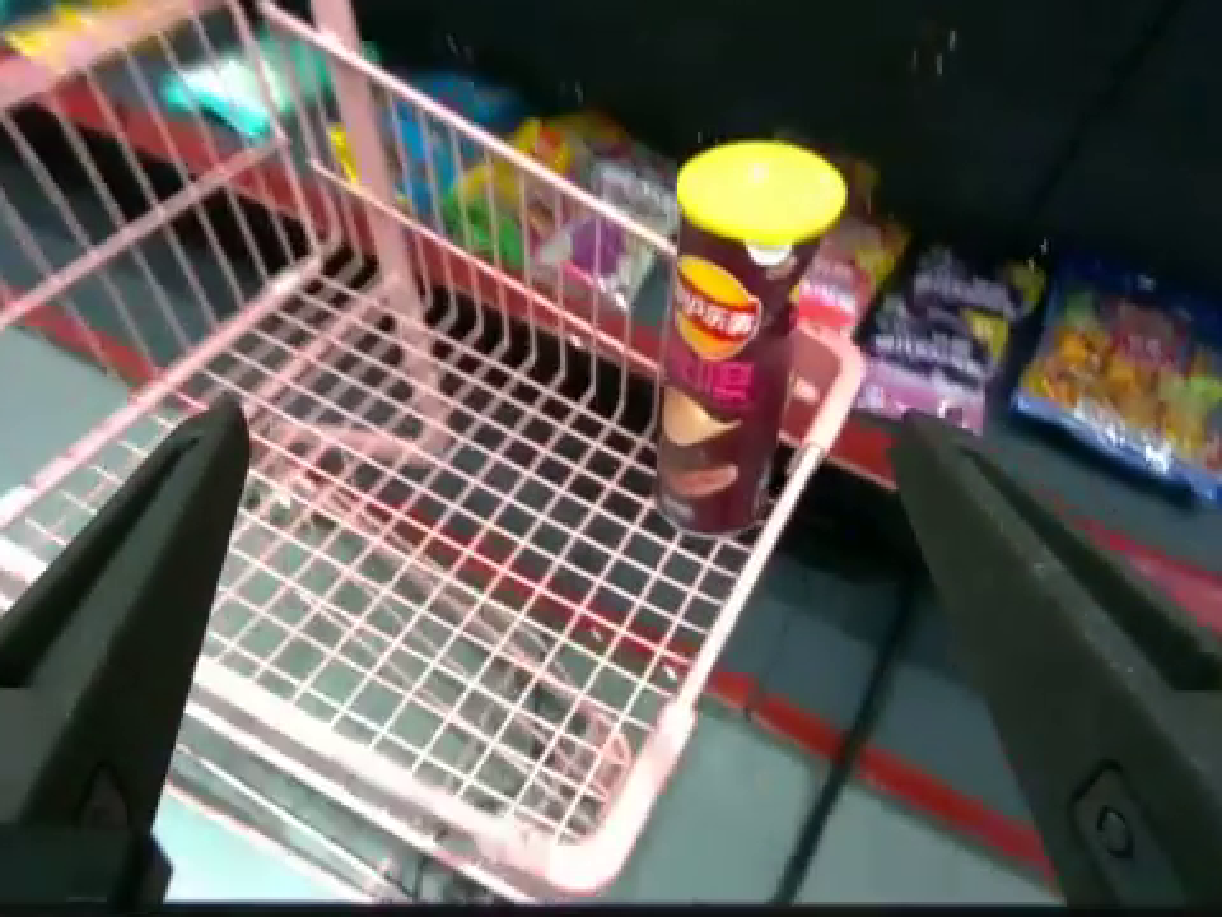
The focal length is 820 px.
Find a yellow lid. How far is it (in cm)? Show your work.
Pixel: (759, 189)
Endpoints: (678, 192), (846, 192)
Apparent span = 846 - 678 = 168 px
Real span ≈ 6.7 cm
Distance from the camera = focal length · real span / apparent span = 820 · 6.7 / 168 = 32.7 cm
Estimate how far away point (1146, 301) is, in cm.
73.3
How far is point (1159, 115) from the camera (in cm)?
67.0
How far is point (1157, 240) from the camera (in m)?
0.735
